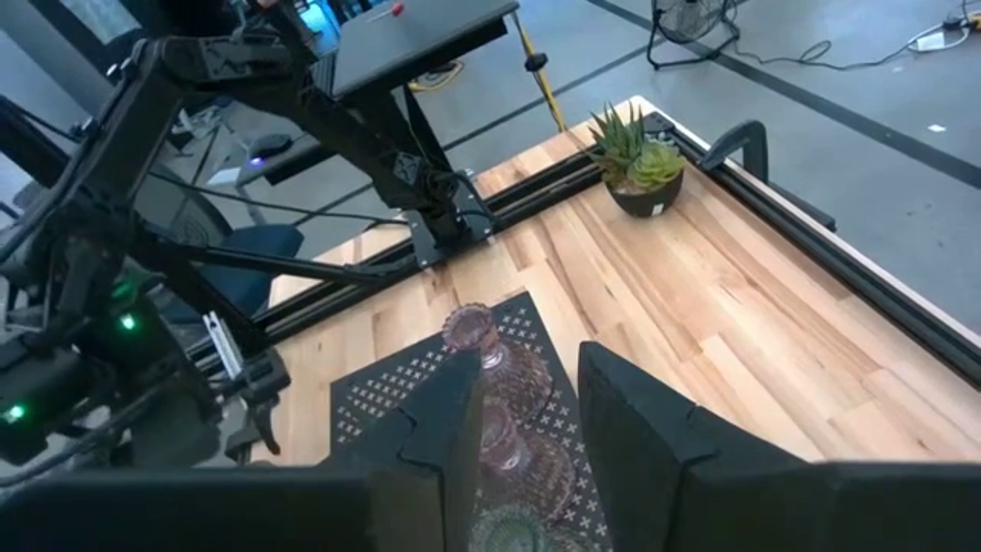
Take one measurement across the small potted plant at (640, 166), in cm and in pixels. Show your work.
Real size: about 14.9 cm
Edge pixels: (606, 115), (668, 208)
Size in pixels = sqrt((668 - 606)^2 + (208 - 115)^2) = 112 px
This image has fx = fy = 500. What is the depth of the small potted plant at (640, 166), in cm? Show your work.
Distance = focal length * real size / size in pixels = 500 * 14.9 / 112 = 66.5 cm
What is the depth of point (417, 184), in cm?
68.3
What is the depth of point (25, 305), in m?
0.356
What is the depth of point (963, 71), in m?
1.810
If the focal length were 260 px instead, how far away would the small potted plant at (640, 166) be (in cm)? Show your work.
Distance = focal length * real size / size in pixels = 260 * 14.9 / 112 = 34.6 cm
